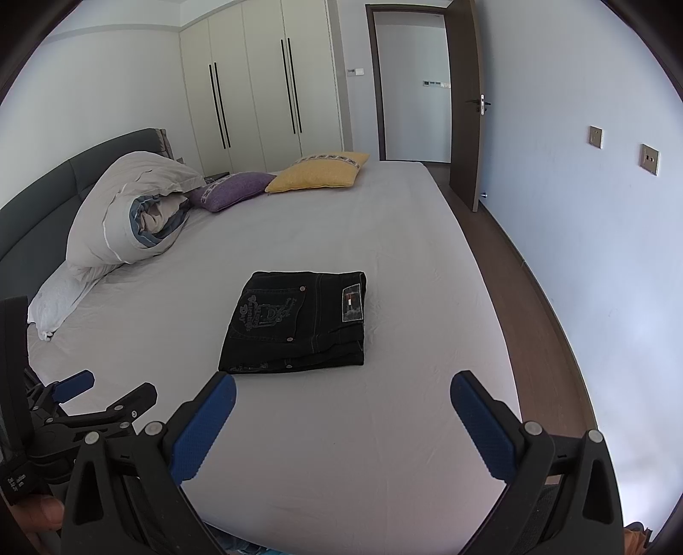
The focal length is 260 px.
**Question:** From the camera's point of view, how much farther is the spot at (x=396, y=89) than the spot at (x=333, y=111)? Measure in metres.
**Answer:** 0.69 metres

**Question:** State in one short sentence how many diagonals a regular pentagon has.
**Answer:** A regular pentagon has five diagonals.

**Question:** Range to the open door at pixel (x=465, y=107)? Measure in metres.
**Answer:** 1.70 metres

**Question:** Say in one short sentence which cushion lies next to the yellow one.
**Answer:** A purple cushion lies next to the yellow one.

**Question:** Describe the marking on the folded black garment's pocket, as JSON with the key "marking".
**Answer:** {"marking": "a grey stitched or printed design"}

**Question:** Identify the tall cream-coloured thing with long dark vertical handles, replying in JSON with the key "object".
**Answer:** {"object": "wardrobe"}

